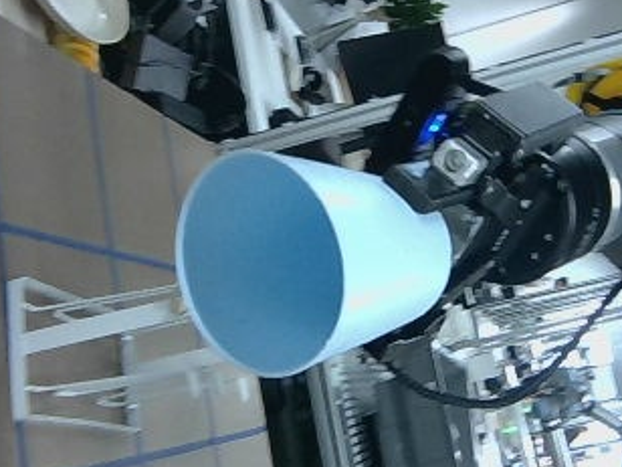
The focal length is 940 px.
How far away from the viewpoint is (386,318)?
34.1 centimetres

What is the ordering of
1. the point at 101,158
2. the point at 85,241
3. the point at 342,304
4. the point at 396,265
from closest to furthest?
1. the point at 342,304
2. the point at 396,265
3. the point at 85,241
4. the point at 101,158

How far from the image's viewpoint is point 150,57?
1365 millimetres

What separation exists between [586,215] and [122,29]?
3.257 feet

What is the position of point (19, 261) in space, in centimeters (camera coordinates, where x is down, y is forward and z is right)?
(2.7, 92.6, -28.5)

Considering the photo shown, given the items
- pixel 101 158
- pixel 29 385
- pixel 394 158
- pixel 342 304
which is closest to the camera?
pixel 342 304

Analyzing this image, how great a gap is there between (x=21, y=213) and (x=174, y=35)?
55.0 centimetres

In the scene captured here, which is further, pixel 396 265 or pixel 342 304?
pixel 396 265

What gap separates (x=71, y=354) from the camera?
985 millimetres

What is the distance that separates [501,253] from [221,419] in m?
1.004

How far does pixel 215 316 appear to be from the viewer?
0.325 meters

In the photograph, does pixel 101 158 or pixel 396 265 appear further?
pixel 101 158

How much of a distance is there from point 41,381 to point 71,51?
19.54 inches

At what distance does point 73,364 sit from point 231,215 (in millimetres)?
716

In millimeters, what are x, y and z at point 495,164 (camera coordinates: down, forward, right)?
(-26, 358, 71)

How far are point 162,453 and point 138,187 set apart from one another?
0.348 meters

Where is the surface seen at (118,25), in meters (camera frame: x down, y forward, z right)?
(-0.289, 1.296, -0.268)

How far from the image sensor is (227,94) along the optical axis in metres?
1.580

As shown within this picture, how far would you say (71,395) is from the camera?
0.961 meters

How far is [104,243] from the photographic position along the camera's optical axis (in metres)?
1.122

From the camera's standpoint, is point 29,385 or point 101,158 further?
point 101,158

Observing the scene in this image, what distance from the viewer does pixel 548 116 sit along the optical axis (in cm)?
36.9

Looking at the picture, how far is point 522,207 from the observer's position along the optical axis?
38.8 cm
